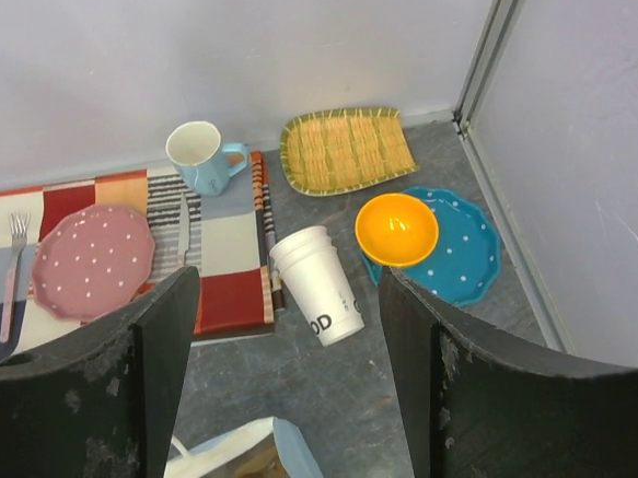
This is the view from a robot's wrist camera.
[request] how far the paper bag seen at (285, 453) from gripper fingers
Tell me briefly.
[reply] approx 222 mm
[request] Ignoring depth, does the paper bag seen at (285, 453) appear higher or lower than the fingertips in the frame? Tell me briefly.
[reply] In the frame, the paper bag seen at (285, 453) appears lower than the fingertips.
